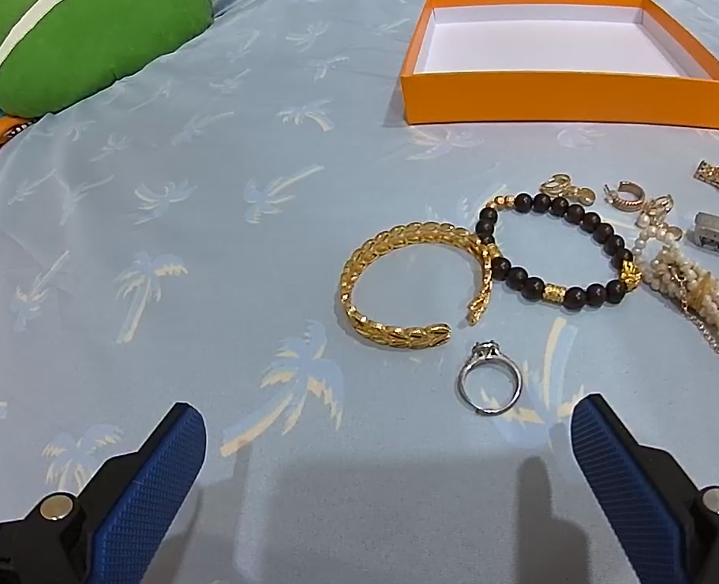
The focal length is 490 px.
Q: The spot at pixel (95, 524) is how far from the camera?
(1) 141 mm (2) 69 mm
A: (2)
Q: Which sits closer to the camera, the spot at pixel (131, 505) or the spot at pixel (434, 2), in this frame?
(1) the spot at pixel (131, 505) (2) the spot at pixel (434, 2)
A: (1)
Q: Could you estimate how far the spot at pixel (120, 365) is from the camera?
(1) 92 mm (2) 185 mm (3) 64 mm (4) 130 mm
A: (2)
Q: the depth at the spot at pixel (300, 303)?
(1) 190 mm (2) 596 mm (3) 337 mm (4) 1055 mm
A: (1)
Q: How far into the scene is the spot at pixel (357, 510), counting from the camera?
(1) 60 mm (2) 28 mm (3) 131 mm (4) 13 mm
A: (3)
